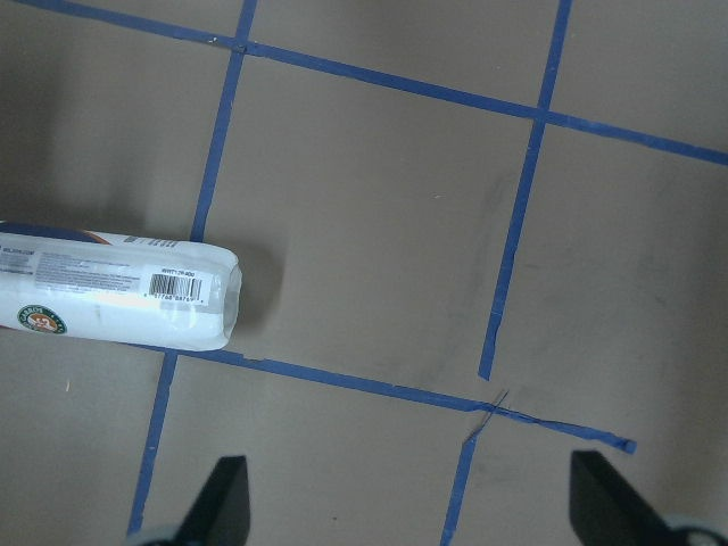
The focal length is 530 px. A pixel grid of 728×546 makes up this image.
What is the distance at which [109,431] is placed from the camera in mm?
411

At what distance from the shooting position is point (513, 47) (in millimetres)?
416

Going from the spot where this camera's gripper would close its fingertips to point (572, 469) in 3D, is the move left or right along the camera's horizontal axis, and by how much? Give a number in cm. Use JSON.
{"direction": "right", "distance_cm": 4.4}

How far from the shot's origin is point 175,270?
0.340m

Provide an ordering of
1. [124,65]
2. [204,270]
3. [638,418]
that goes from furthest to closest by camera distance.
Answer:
[638,418]
[124,65]
[204,270]

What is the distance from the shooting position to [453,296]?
42.0 centimetres

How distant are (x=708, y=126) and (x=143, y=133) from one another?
0.448 meters

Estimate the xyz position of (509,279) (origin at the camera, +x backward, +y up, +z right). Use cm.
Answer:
(-42.2, -0.4, 11.4)

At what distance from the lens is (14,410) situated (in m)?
0.407

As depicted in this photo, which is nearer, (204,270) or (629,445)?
(204,270)

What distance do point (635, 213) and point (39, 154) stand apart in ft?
1.537

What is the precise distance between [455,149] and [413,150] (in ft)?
0.109

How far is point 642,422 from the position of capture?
1.412 ft

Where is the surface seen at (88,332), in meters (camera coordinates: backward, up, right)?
(-0.349, -0.038, -0.183)

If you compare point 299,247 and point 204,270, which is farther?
point 299,247

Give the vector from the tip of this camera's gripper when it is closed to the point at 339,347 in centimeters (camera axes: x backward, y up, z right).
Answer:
(-25.7, 0.0, -3.3)

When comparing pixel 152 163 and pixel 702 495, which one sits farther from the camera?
pixel 702 495

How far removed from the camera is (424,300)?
41.9cm

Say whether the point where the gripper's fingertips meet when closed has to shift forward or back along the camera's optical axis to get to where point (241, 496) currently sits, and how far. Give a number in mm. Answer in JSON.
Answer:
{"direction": "back", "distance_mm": 22}

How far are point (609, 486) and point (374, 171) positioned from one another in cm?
32.3

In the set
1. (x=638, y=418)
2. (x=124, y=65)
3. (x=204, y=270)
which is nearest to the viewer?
(x=204, y=270)

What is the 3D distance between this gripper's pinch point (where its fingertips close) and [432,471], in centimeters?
28.5

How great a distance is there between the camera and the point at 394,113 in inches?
16.26

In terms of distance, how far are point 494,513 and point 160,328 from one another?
0.297 metres

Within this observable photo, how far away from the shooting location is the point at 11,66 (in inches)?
15.68

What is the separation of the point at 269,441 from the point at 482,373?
178 mm

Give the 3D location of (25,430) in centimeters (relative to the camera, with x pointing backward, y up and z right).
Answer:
(-40.8, -12.1, -26.4)
